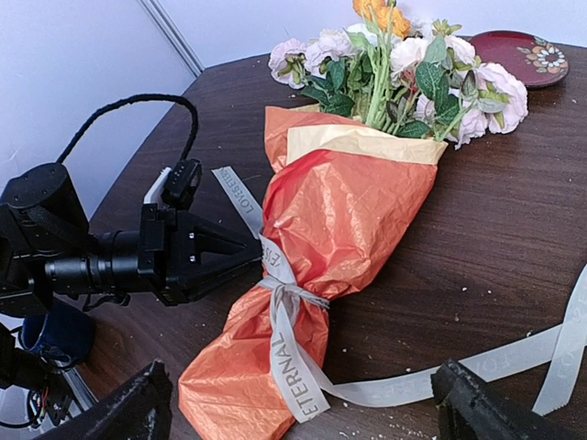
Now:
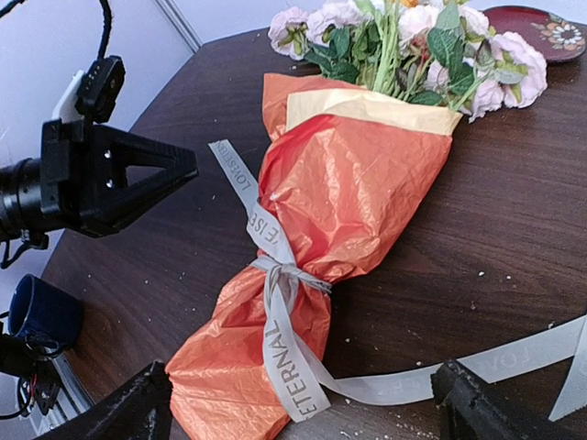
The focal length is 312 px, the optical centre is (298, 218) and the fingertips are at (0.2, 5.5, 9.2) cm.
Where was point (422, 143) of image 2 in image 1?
[409, 173]
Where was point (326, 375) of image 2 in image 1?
[325, 380]
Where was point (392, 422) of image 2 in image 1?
[385, 422]
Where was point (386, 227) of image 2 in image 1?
[376, 250]
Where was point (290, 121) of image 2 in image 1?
[290, 153]
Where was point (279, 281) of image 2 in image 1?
[283, 299]
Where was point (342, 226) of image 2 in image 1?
[338, 250]
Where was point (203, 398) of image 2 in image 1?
[215, 403]
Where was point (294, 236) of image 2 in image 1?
[295, 259]
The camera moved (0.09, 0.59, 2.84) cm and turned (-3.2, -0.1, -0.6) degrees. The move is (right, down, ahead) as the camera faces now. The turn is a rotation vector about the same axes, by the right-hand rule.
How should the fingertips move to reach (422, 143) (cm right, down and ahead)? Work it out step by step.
Same point in image 1: (409, 173)
Lens distortion: too large to triangulate
Depth ≈ 21.4 cm
Right of the camera ≈ 9.2 cm
Down from the camera ≈ -5.5 cm
From the fingertips = (right, down, depth) - fingertips = (9.2, -5.5, 21.4) - (0.2, 5.5, 9.2) = (9.0, -11.0, 12.2) cm
If I closed now, would that point be between the fingertips? no
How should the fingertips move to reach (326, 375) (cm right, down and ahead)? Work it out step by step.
Same point in image 1: (325, 380)
Lens distortion: too large to triangulate
Depth ≈ 17.5 cm
Right of the camera ≈ 1.7 cm
Down from the camera ≈ 9.7 cm
From the fingertips = (right, down, depth) - fingertips = (1.7, 9.7, 17.5) - (0.2, 5.5, 9.2) = (1.5, 4.2, 8.3) cm
If I closed now, would that point be between the fingertips? no
